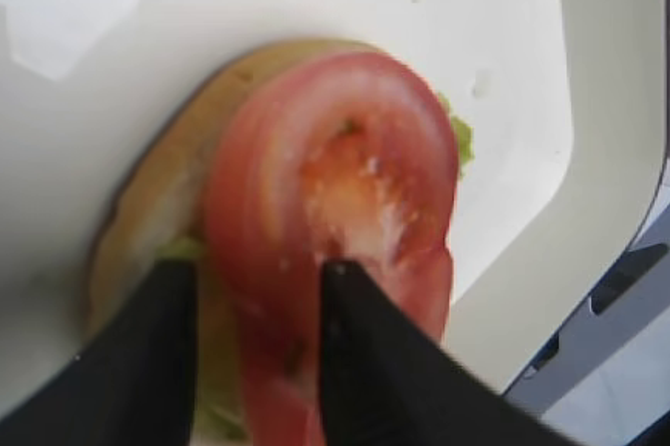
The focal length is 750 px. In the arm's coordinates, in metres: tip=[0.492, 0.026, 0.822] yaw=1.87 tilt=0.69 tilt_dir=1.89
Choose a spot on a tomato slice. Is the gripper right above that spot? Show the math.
Tomato slice: pixel (337, 161)
Where the gripper would land: (257, 312)
Gap right in the image ≈ 0.020 m
Gap up in the image ≈ 0.020 m
Image right, in the arm's axes = (cos(yaw), sin(yaw)) = (cos(1.87), sin(1.87)) = (-0.295, 0.956)
Image up, in the arm's axes = (-sin(yaw), cos(yaw)) = (-0.956, -0.295)
Move = gap right × image right + gap up × image up = 0.020 × (-0.295, 0.956) + 0.020 × (-0.956, -0.295) = (-0.025, 0.013) m
Goal = tip + move = (0.492, 0.026) + (-0.025, 0.013) = (0.467, 0.039) m
Distance to move = √((-0.025)² + 0.013²) = 0.028 m
Lined up (within 0.02 m)? 0.028 ≥ 0.02, so no
